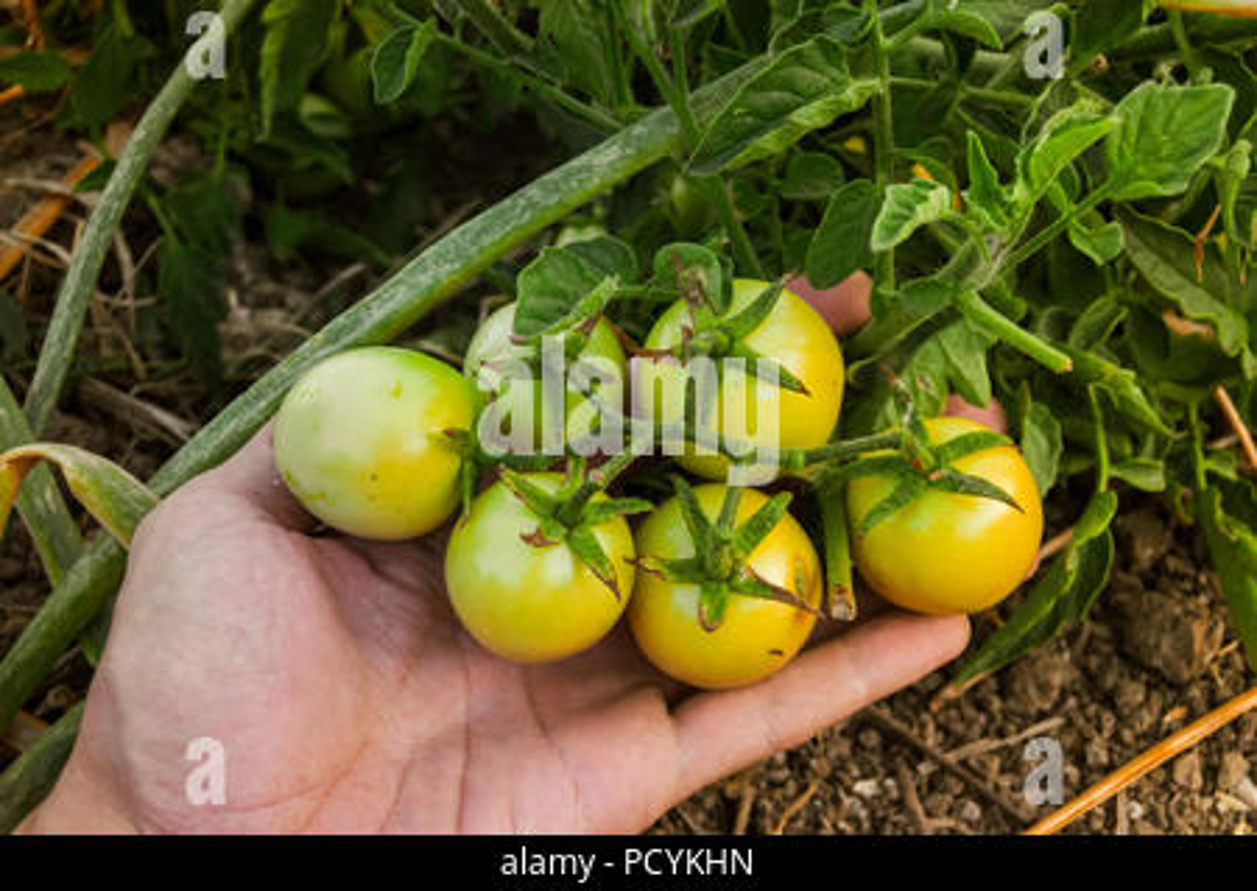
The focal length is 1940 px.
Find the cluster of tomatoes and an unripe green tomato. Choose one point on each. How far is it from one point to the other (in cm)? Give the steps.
Cluster of tomatoes: pixel (682, 543), depth ≈ 37.5 cm
Unripe green tomato: pixel (747, 392), depth ≈ 36.5 cm
Offset across the image ≈ 3.1 cm
Depth offset = 37.5 - 36.5 = 1.0 cm
Total distance = √(offset across the image² + depth offset²) = √(3.1² + 1.0²) = 3.3 cm
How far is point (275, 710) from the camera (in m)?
0.369
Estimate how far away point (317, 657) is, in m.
0.377
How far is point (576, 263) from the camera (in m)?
0.370
